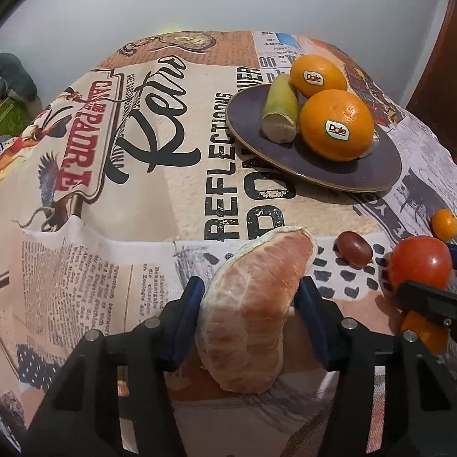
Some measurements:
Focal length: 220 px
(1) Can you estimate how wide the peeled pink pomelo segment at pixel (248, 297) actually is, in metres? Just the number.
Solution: 0.040
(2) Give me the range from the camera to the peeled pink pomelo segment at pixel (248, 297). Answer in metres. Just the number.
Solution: 0.094
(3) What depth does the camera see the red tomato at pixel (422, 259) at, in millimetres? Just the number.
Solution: 99
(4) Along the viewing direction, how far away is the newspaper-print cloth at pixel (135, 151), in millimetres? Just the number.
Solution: 170
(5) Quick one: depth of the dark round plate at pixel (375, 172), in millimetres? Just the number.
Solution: 183
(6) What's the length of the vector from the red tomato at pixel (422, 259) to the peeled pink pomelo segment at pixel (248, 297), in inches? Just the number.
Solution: 4.1
